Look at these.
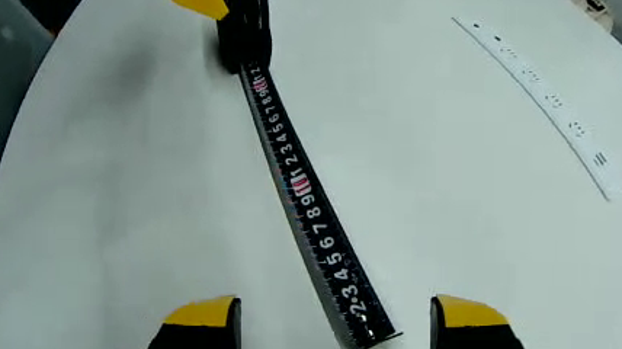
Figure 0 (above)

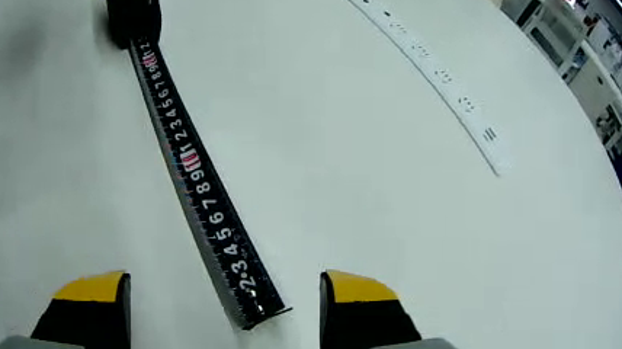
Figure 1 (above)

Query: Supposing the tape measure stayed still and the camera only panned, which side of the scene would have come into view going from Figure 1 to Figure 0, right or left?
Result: Left
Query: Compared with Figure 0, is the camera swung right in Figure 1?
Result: Yes
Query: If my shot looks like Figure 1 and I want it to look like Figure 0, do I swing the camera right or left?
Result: Left
